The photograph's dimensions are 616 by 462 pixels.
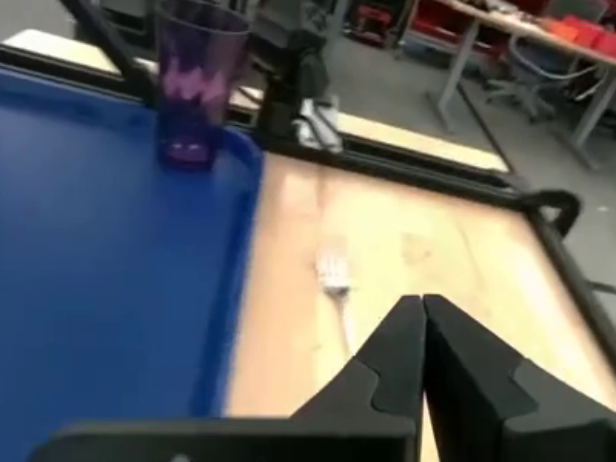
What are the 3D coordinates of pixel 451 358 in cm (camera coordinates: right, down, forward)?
(2.2, 2.0, 7.5)

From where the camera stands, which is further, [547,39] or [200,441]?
[547,39]

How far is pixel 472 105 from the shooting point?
3599mm

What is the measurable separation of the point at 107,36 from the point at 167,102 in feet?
0.40

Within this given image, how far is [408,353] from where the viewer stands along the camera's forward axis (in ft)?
0.24

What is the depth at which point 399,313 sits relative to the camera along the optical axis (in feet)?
0.30

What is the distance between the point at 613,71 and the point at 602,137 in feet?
3.02

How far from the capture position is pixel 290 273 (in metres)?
0.46

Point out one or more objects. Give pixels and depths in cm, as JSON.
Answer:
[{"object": "purple cup", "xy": [191, 80], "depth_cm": 48.4}]

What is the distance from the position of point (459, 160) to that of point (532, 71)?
305.6cm

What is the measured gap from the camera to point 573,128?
11.761 ft

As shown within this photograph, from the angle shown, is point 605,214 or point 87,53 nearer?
point 87,53

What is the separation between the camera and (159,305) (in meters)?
0.39

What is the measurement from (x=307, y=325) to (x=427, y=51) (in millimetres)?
3933

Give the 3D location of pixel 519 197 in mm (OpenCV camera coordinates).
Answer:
(294, -46, 658)

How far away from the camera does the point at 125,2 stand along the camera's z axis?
2415 millimetres

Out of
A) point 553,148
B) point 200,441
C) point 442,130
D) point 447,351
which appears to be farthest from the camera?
point 553,148

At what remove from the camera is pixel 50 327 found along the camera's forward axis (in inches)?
13.94
